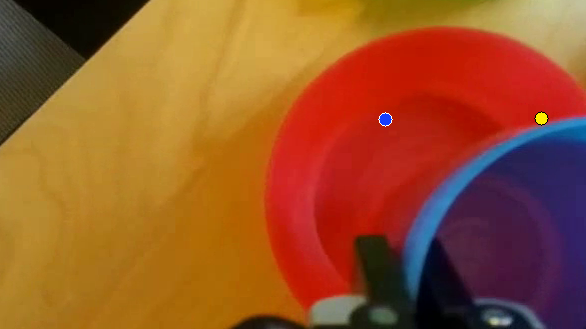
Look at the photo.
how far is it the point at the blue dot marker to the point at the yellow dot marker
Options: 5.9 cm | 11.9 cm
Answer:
5.9 cm
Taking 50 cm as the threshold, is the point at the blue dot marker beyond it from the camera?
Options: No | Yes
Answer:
No
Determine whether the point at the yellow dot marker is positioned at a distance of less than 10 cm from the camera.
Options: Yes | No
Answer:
No
